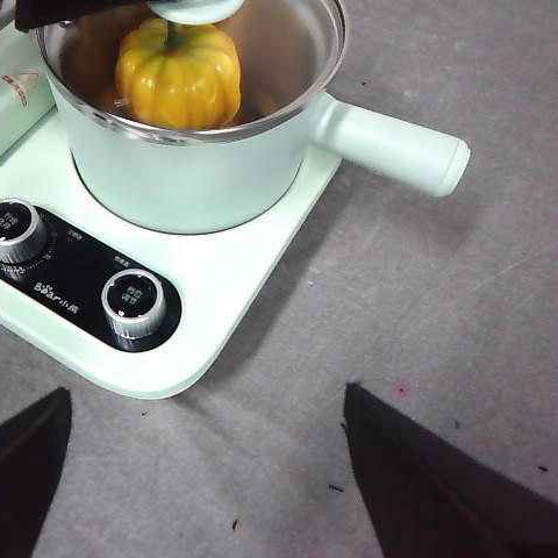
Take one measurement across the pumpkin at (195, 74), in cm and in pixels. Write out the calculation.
Actual size ≈ 7.8 cm
Opposite edges: (115, 74), (241, 74)
Size in the image = 241 - 115 = 126 px
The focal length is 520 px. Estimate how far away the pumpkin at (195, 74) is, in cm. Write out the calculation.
Distance from the camera = focal length · actual size / size in the image = 520 · 7.8 / 126 = 32.2 cm
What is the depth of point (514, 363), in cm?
34.5
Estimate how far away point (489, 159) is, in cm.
42.6
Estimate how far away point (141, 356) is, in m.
0.28
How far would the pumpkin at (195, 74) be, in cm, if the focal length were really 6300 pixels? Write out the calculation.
Distance from the camera = focal length · actual size / size in the image = 6300 · 7.8 / 126 = 390.0 cm
